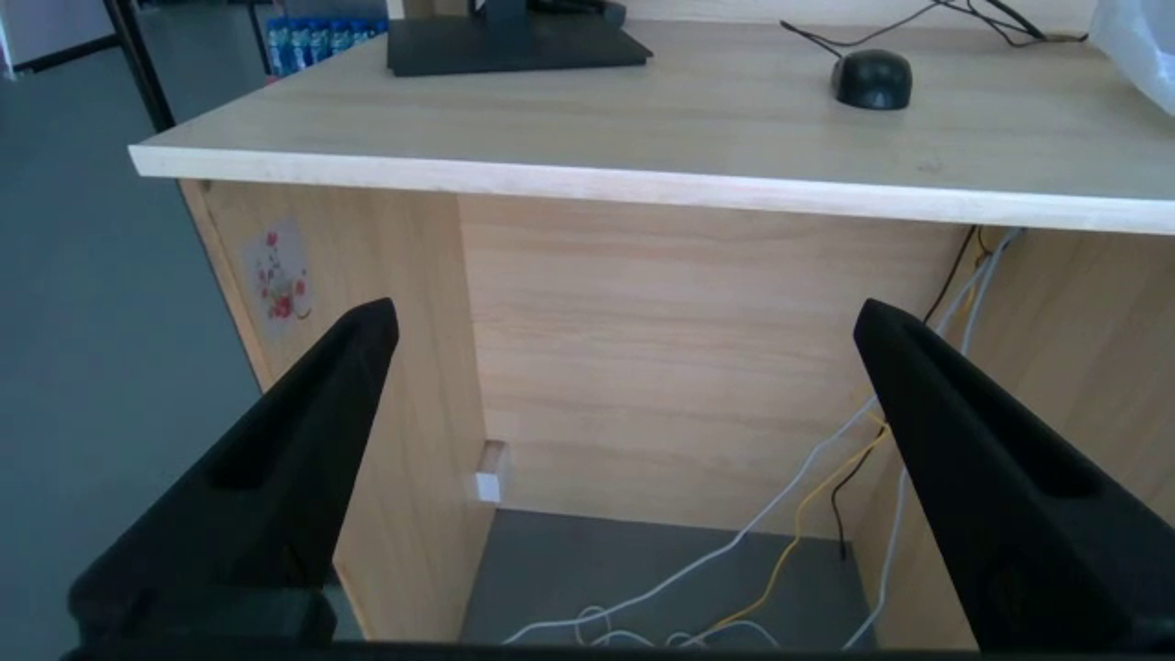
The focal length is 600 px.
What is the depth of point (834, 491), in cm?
107.7
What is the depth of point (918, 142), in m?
0.37
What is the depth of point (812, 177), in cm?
32.3
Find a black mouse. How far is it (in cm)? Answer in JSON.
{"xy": [871, 74], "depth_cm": 41.8}
